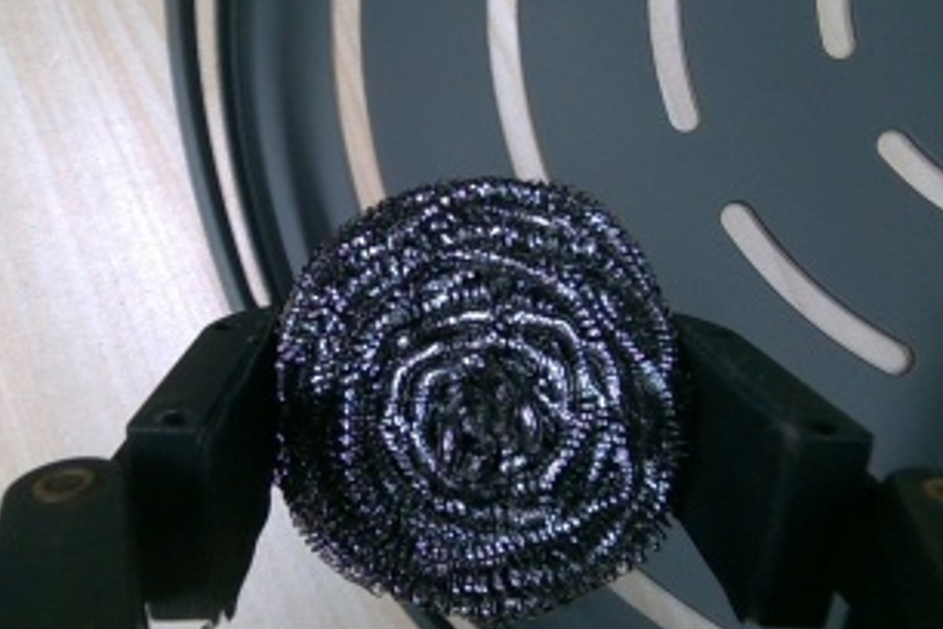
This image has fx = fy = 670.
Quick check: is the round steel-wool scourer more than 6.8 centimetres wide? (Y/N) N
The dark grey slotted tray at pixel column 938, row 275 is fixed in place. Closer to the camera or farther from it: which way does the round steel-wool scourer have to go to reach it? farther
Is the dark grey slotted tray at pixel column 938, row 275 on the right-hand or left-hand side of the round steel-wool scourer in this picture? right
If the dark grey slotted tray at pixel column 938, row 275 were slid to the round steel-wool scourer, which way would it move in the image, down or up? down
